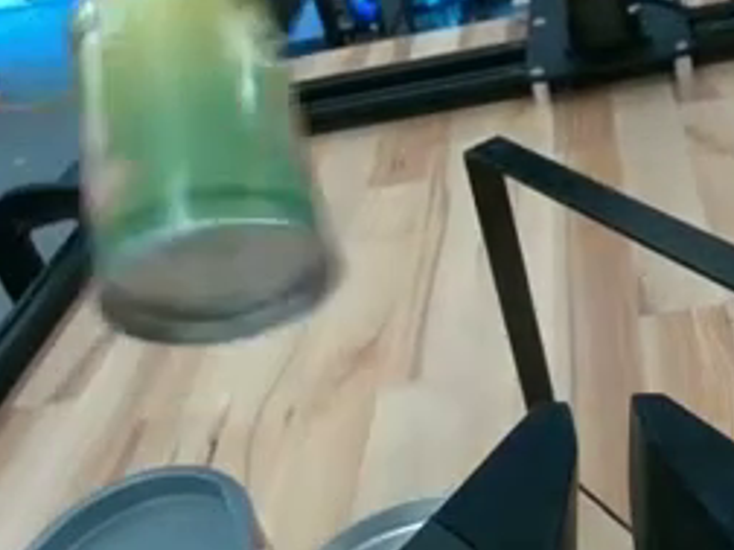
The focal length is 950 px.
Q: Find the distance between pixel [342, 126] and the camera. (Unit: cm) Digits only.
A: 76.9
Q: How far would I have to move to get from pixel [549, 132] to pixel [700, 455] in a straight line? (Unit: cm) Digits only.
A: 59.7
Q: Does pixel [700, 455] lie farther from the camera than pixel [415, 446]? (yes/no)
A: No.
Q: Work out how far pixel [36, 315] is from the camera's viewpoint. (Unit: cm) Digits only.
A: 62.1
